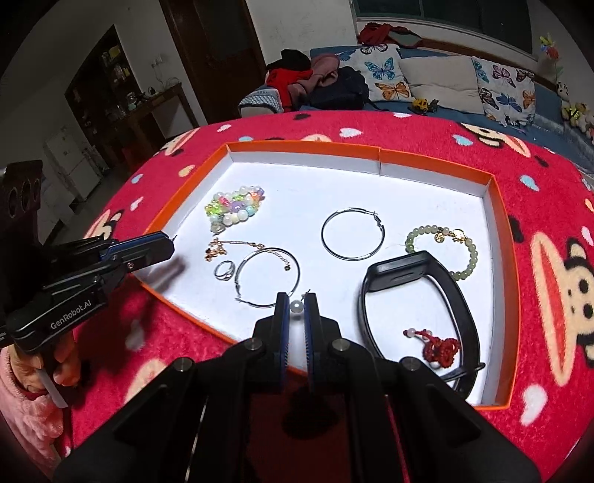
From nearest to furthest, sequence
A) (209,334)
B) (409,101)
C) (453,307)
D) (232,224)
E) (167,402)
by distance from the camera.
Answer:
(167,402) < (453,307) < (209,334) < (232,224) < (409,101)

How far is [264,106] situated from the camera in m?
1.029

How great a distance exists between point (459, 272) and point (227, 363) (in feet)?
0.498

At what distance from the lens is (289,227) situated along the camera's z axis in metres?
0.187

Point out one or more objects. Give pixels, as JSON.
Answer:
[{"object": "bead bracelet", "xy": [234, 207]}, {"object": "watch band", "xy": [419, 274]}, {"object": "hoop", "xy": [352, 233]}, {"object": "tray", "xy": [501, 238]}, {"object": "table", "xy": [549, 207]}]

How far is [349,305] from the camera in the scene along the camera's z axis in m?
0.138

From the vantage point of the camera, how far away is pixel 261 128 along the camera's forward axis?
347 millimetres

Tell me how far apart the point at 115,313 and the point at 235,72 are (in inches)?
92.34

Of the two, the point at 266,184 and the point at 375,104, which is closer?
the point at 266,184

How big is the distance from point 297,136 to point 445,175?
205mm

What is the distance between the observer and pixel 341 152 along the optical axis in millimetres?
208

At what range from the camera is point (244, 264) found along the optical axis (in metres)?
0.174

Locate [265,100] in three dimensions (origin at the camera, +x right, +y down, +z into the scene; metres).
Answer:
(-0.172, -0.752, 1.029)

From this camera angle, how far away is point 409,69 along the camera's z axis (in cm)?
104.0

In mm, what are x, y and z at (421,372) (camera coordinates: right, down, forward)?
(42, 45, 60)

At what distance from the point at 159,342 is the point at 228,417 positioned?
14.0 cm

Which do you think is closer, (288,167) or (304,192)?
(304,192)

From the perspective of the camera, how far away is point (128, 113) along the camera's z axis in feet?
4.992
